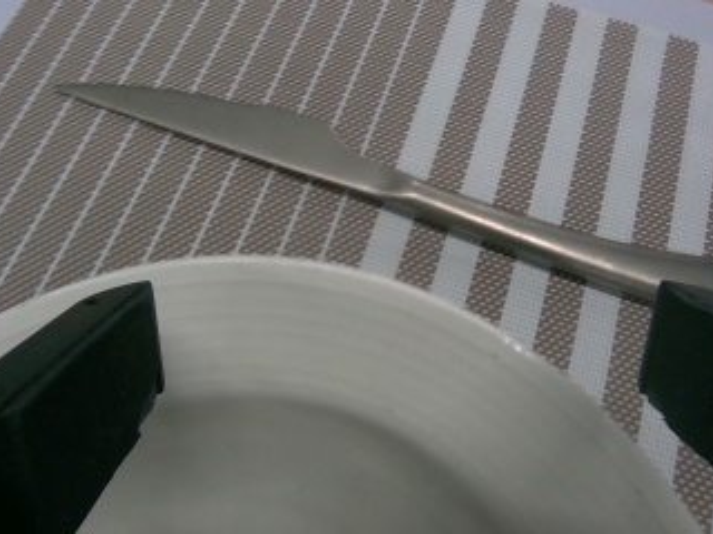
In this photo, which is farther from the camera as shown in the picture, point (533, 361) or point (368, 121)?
point (368, 121)

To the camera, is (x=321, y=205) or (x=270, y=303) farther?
(x=321, y=205)

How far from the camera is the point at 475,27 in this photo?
0.592ft

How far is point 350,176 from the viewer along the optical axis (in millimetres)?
159

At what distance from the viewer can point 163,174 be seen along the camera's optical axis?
159mm

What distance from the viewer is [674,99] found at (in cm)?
17.2

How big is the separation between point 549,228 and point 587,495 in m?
0.08

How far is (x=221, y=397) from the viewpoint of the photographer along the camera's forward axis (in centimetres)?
11.1

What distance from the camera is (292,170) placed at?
16.0 cm

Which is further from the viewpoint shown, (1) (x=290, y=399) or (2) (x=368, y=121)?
(2) (x=368, y=121)

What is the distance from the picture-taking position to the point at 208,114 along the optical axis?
0.545 feet

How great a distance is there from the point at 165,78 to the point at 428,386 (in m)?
0.14

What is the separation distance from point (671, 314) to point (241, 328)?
0.276 feet

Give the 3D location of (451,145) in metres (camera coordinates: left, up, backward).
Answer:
(-0.032, 0.041, -0.164)

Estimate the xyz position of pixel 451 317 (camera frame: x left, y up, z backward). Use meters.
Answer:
(-0.021, -0.011, -0.109)

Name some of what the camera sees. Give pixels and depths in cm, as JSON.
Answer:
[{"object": "striped placemat", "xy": [593, 101], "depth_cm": 17.1}, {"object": "white plate", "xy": [350, 377], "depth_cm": 10.9}, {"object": "knife", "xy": [384, 185], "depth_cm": 15.8}]

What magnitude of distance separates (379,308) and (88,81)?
0.14 m

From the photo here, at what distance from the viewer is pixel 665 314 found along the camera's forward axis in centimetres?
8.3
